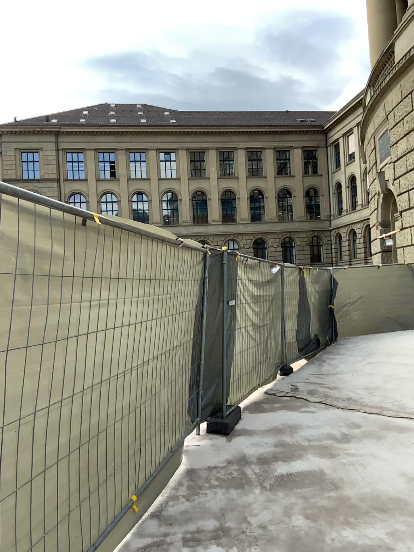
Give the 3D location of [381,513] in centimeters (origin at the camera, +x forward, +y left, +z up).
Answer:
(308, -116, -160)

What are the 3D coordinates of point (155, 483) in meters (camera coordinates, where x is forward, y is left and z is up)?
(3.52, 0.40, -1.60)

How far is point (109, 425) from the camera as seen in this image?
275cm

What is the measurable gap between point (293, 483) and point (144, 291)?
74.8 inches

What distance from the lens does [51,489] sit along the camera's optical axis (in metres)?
2.14

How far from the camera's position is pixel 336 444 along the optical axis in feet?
14.5

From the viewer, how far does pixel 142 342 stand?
322cm

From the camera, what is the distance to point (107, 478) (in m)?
2.75

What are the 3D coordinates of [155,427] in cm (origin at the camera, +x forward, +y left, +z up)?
(358, 41, -119)

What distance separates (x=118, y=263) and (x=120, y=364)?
635 millimetres

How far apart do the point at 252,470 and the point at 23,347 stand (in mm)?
2603

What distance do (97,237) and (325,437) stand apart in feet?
10.9

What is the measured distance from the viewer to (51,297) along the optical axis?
2.10m

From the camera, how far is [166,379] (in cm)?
385

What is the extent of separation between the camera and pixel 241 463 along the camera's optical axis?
3.98 meters

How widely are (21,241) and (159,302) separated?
1.73m

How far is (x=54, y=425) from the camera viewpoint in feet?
7.04
